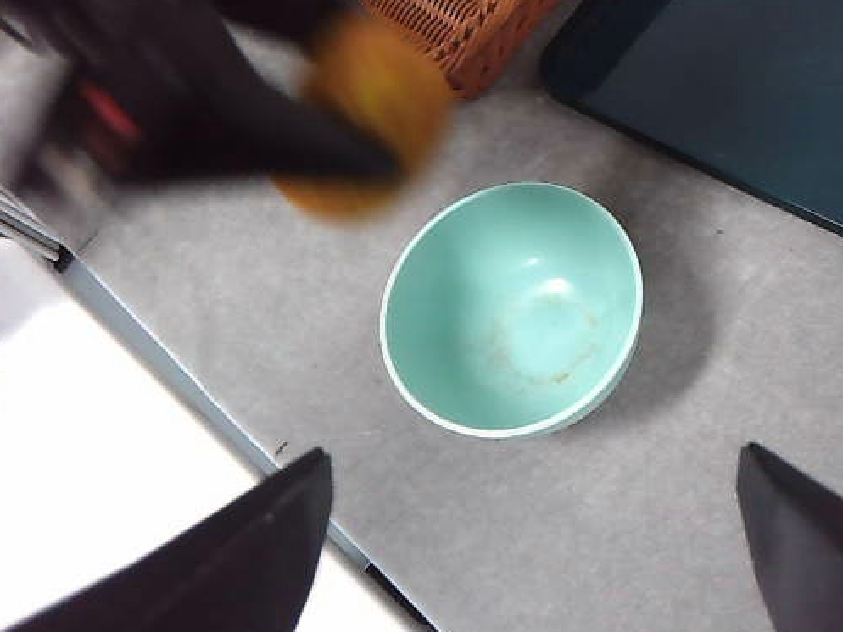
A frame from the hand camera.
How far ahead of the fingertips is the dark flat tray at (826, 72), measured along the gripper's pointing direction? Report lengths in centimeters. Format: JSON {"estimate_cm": 29.9}
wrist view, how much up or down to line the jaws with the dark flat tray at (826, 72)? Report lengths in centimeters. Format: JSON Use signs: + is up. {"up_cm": 3.3}
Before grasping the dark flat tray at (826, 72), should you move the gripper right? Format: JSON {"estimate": true}
